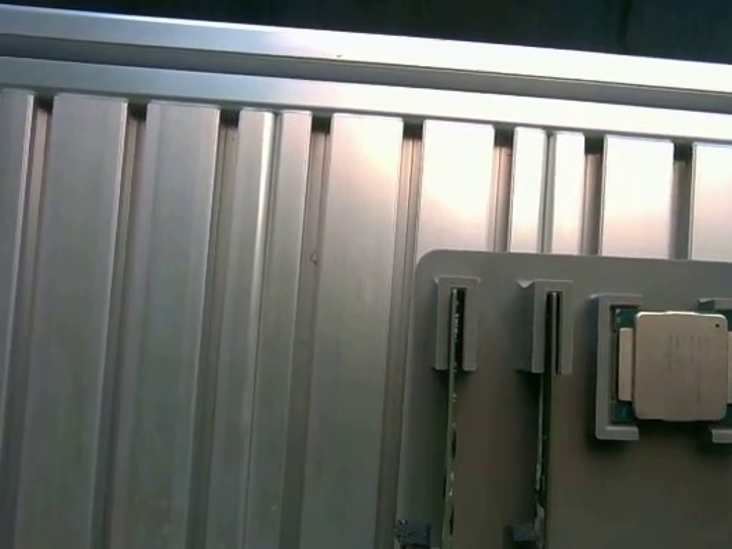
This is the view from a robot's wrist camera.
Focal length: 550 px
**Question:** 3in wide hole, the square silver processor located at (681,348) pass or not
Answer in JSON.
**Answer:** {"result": true}

